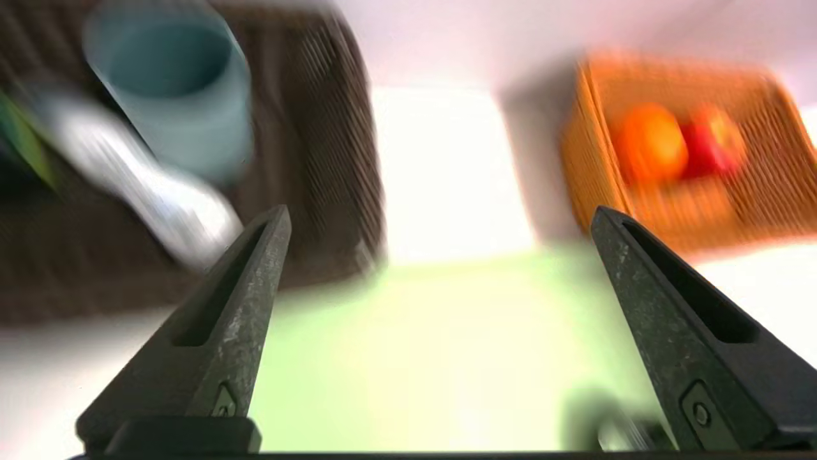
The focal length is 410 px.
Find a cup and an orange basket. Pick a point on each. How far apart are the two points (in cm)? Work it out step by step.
Cup: pixel (163, 52), depth ≈ 26.0 cm
Orange basket: pixel (707, 213), depth ≈ 45.5 cm
Difference across the image ≈ 50.1 cm
Depth difference = 45.5 - 26.0 = 19.5 cm
Total distance = sqrt(difference across the image^2 + depth difference^2) = sqrt(50.1^2 + 19.5^2) = 53.8 cm
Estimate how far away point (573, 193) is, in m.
0.42
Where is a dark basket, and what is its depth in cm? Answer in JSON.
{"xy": [86, 266], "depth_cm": 28.4}
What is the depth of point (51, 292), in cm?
22.5
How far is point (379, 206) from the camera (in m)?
0.26
